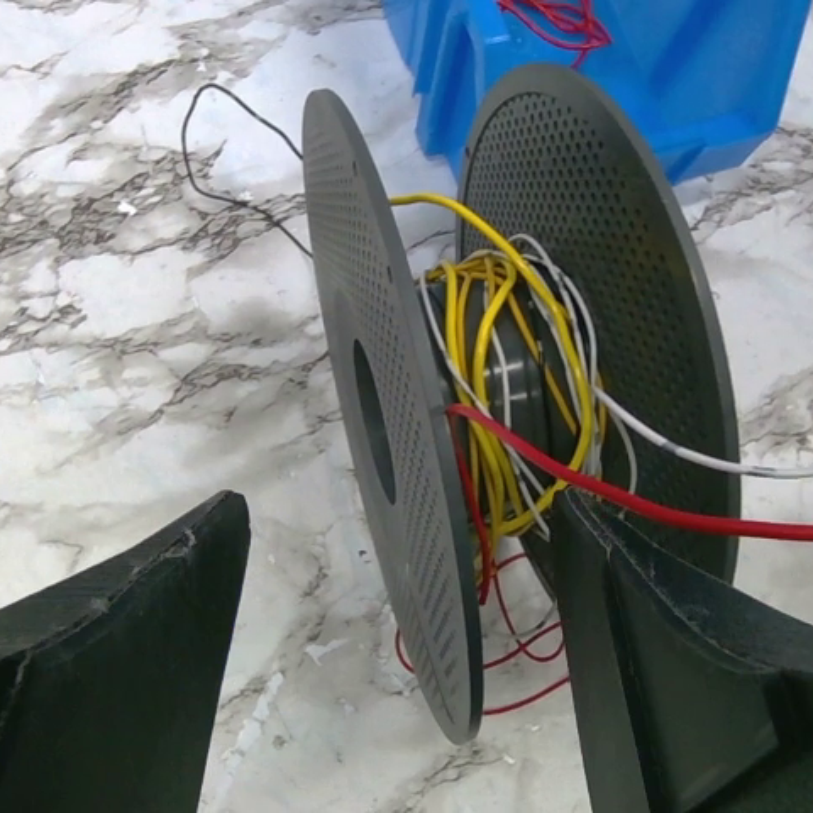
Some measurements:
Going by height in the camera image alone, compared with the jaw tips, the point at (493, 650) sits lower.
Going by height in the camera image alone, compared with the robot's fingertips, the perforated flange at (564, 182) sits higher.
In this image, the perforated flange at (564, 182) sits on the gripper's right.
